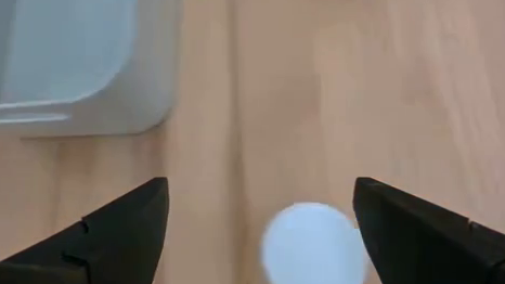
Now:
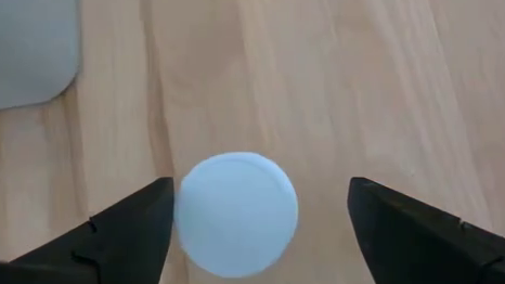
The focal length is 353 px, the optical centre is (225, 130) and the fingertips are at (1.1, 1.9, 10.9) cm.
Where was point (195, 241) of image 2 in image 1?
[282, 278]
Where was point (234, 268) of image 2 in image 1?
out of view
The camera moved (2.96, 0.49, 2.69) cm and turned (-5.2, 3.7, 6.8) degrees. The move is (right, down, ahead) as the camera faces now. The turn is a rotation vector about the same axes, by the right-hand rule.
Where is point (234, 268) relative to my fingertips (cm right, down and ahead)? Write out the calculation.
Same point in image 1: out of view, so can't triangulate
Depth by eye ≈ 10.0 cm
Right of the camera = (x - centre x) · depth / focal length = (234 - 225) · 10.0 / 353 = 0.3 cm
Down from the camera = (y - centre y) · depth / focal length = (268 - 130) · 10.0 / 353 = 3.9 cm
From the fingertips = (right, down, depth) - fingertips = (0.3, 3.9, 10.0) - (1.1, 1.9, 10.9) = (-0.8, 2.0, -0.9) cm
Between the fingers? maybe
